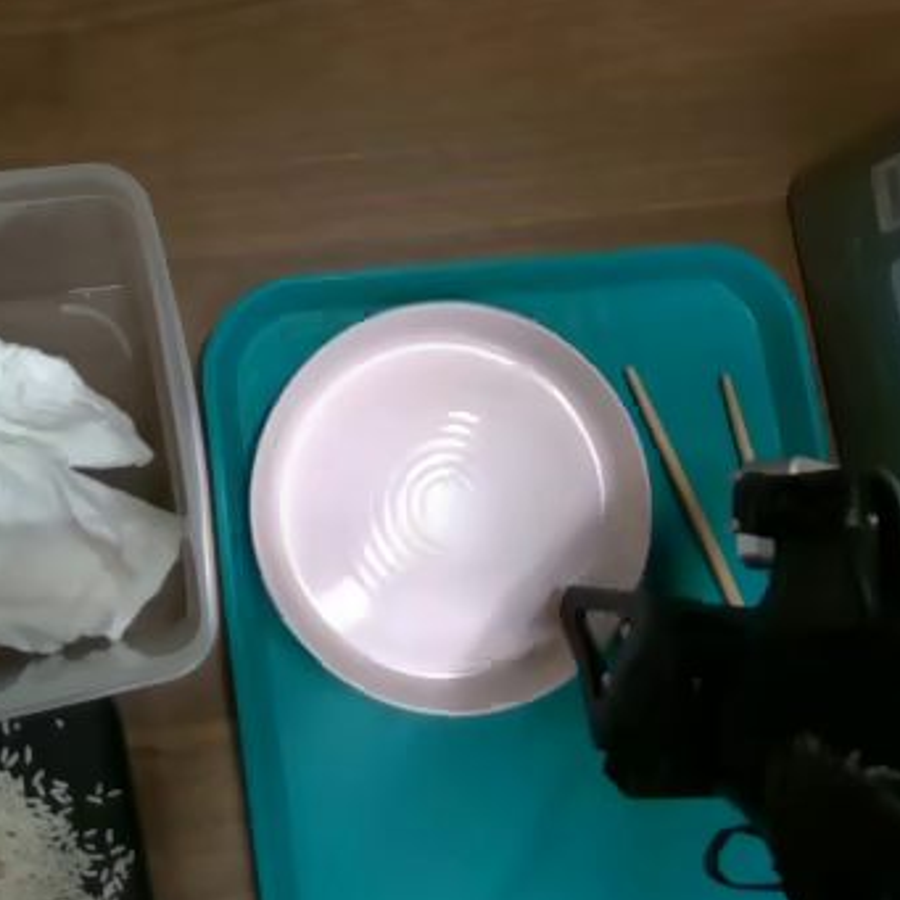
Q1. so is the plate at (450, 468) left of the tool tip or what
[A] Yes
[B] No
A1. [B] No

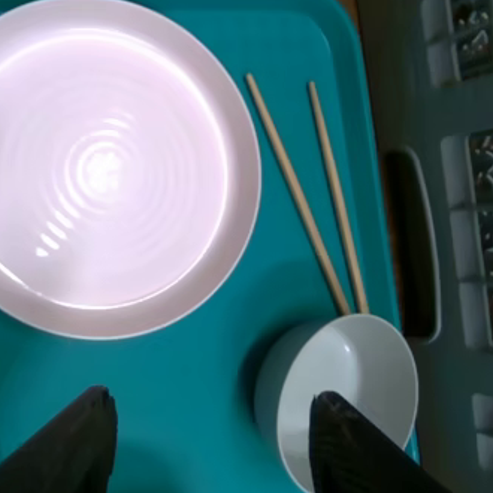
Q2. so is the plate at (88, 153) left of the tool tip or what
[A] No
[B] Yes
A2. [B] Yes

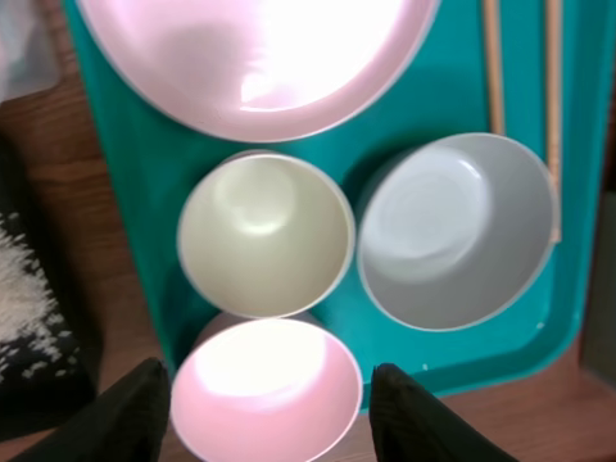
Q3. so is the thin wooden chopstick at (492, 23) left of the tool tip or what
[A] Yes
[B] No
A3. [B] No

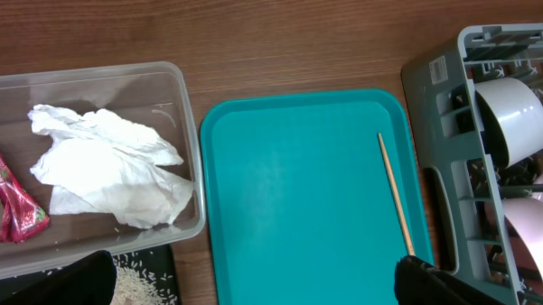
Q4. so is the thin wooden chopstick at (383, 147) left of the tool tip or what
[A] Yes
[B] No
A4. [B] No

